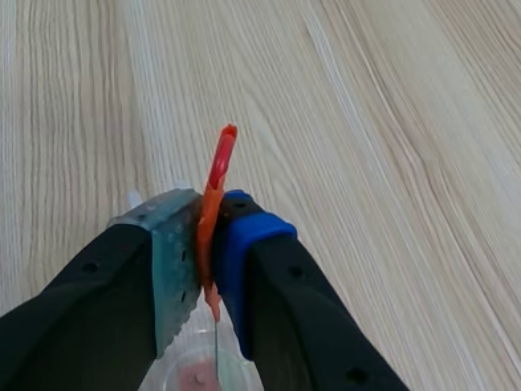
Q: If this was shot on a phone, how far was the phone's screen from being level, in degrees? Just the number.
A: 31
